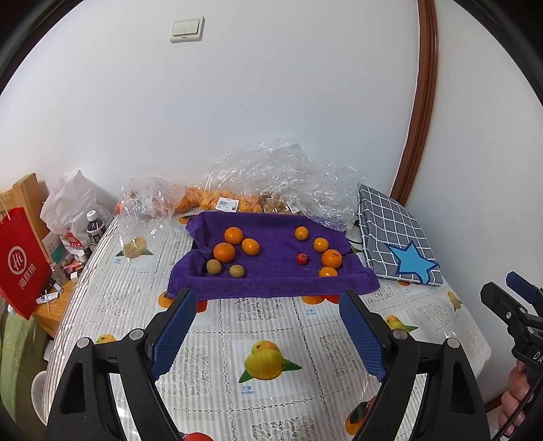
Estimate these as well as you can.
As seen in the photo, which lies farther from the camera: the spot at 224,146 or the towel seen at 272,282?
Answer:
spot at 224,146
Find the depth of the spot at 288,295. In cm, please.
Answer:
34.9
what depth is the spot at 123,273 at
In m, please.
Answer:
0.328
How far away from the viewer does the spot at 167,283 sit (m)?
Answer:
0.332
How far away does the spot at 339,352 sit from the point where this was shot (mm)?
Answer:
268
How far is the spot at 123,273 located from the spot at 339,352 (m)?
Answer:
0.406
